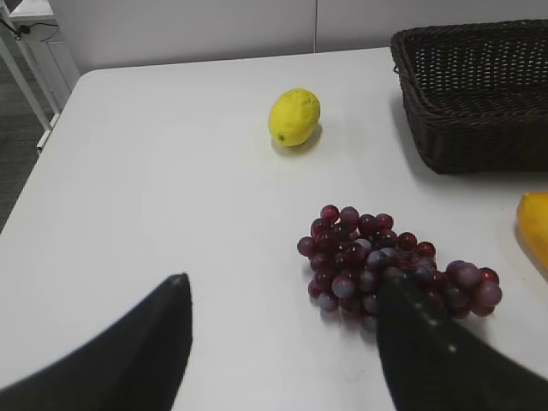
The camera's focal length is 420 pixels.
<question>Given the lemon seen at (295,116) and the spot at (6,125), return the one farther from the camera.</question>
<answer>The spot at (6,125), I'd say.</answer>
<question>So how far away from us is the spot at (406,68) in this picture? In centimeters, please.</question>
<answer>Close to 43.3 cm.</answer>
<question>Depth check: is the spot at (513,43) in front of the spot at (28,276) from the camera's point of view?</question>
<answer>No.</answer>
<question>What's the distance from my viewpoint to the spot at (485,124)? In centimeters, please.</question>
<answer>Its depth is about 36.9 cm.</answer>
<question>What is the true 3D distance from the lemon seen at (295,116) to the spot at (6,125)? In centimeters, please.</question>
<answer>Somewhere around 173.4 cm.</answer>
